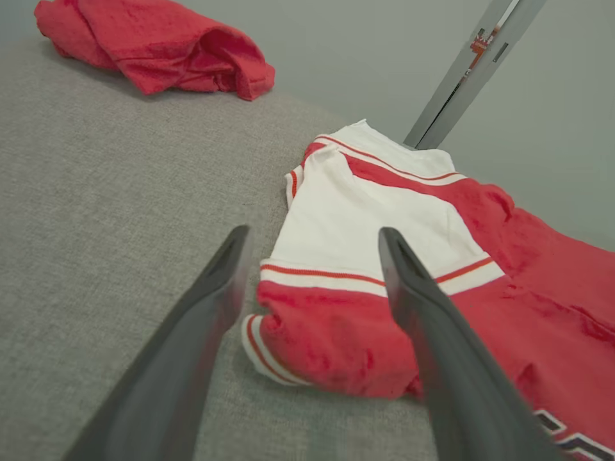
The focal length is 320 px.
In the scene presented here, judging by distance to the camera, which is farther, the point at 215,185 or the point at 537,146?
the point at 537,146

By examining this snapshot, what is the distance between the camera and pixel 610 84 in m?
0.55

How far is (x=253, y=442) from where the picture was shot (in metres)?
0.12

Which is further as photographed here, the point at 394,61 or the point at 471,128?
the point at 471,128

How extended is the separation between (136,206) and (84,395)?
0.310 ft

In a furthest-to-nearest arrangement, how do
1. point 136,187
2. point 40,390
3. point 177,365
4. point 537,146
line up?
point 537,146 > point 136,187 > point 40,390 > point 177,365

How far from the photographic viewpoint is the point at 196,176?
200 millimetres

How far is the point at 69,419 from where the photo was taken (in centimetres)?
10.6

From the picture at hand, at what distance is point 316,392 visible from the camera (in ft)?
0.46

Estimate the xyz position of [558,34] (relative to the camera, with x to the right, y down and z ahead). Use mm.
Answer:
(438, -341, 515)

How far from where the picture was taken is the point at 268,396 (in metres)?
0.13

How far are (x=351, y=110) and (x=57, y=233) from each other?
61.1 centimetres

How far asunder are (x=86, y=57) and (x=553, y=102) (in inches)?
29.55

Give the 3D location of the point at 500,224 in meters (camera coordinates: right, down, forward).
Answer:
(0.165, -0.005, 0.265)

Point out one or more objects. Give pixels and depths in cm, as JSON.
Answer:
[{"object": "small reddish label", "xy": [482, 39], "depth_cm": 54.0}]

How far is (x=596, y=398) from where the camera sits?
0.599 feet

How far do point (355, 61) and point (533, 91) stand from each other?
346 mm

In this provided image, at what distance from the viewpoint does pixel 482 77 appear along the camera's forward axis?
1.905 feet
